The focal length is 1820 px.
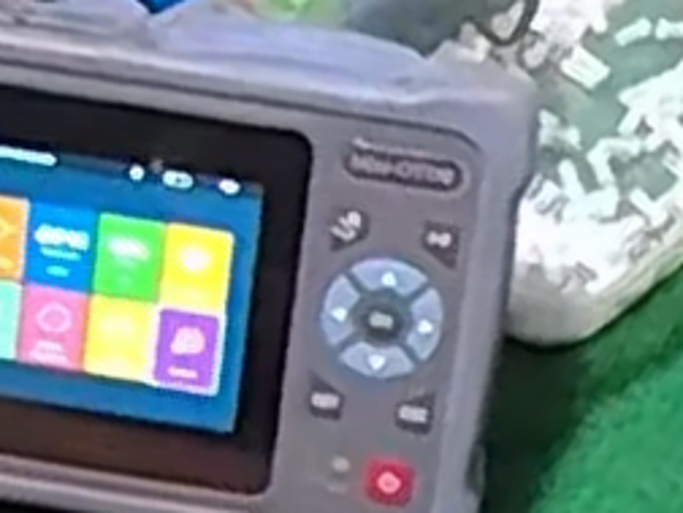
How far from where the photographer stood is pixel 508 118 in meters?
0.367

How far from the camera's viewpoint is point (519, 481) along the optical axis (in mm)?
435

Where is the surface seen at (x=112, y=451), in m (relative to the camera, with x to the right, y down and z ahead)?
(-0.049, 0.042, 0.397)

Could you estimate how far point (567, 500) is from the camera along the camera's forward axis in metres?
0.429

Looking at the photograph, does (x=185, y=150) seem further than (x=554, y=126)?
No

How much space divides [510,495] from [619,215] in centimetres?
8.8

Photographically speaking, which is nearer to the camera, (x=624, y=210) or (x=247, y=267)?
(x=247, y=267)

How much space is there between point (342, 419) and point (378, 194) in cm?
4.9

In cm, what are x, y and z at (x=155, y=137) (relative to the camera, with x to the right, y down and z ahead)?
(-3.8, -2.4, 37.6)

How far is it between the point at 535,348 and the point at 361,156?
10.2cm

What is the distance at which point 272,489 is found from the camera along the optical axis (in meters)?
0.389

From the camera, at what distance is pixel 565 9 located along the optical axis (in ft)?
1.710

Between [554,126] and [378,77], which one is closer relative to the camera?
[378,77]

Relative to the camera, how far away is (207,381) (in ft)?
1.270

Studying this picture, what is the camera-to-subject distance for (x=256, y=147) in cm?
37.6

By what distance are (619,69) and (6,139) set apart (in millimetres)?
202

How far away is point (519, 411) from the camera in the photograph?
444 millimetres

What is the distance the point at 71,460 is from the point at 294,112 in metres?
0.092

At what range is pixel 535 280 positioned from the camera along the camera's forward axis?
1.507 feet

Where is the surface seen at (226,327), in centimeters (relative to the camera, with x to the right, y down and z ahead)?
(-2.4, 1.5, 38.3)
